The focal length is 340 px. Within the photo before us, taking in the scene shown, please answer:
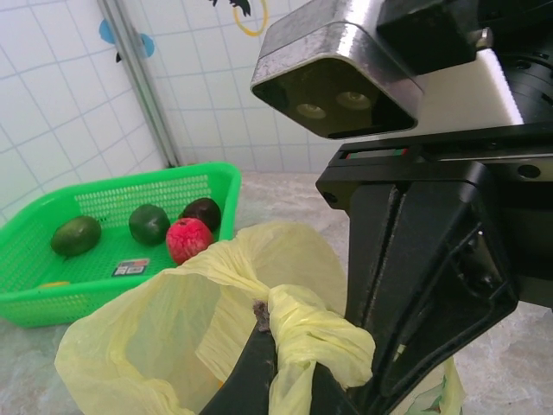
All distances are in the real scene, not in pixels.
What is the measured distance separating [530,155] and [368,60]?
2.44 inches

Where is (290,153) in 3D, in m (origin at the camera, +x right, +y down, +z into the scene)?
(0.034, -0.125, 0.762)

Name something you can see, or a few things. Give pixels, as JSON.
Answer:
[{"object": "wrapped knot", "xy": [315, 334]}]

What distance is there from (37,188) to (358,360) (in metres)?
0.664

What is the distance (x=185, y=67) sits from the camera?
72.4cm

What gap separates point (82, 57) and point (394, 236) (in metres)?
0.735

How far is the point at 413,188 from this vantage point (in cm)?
11.6

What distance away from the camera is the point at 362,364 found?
8.7 centimetres

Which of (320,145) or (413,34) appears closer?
(413,34)

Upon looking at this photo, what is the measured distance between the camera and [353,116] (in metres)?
0.104

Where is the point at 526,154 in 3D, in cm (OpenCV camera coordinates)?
(7.8, -1.7, 10.4)

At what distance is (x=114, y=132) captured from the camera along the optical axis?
0.724 metres

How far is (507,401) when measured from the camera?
298mm

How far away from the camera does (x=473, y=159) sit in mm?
116

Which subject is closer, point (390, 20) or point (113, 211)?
point (390, 20)

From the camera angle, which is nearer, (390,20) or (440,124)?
(390,20)

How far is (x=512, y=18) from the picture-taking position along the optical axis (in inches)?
5.28
